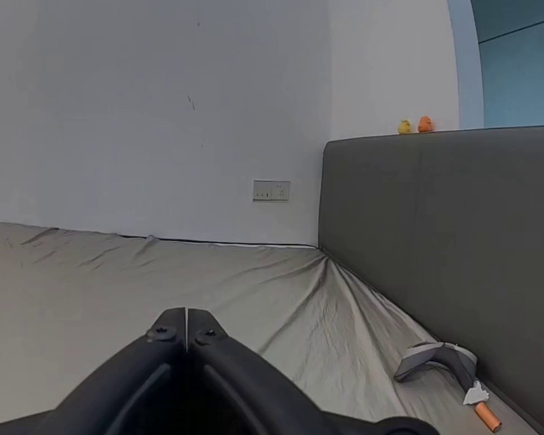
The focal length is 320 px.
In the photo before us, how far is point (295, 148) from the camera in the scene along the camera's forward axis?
1.486 metres

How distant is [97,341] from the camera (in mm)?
585

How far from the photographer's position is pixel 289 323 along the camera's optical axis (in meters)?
0.794

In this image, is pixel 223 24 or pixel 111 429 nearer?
pixel 111 429

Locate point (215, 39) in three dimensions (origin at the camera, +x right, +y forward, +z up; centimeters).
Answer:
(-23.0, 129.4, 83.1)

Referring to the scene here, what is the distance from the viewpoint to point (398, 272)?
888 millimetres

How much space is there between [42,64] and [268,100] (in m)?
1.138

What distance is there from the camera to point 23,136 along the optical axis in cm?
115.4

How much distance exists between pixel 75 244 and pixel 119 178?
37.5 cm

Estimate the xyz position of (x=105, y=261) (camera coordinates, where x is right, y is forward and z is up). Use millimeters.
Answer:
(-597, 1031, -175)

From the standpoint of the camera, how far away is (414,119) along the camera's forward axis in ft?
2.972

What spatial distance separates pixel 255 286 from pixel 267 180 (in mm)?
618

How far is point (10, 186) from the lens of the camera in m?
1.187

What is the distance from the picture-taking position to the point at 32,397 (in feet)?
1.221

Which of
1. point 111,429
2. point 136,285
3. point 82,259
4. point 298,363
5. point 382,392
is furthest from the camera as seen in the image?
point 82,259

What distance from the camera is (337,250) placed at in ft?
4.361

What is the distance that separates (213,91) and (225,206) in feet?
1.778

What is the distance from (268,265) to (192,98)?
2.665 ft

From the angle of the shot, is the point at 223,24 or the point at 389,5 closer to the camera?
the point at 389,5

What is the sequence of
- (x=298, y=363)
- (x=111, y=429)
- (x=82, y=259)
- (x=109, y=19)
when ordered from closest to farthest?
(x=111, y=429)
(x=298, y=363)
(x=82, y=259)
(x=109, y=19)

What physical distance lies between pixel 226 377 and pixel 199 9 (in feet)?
5.191

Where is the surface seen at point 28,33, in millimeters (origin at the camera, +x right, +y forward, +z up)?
(-1175, 1042, 921)

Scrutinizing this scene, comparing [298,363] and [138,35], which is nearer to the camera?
[298,363]
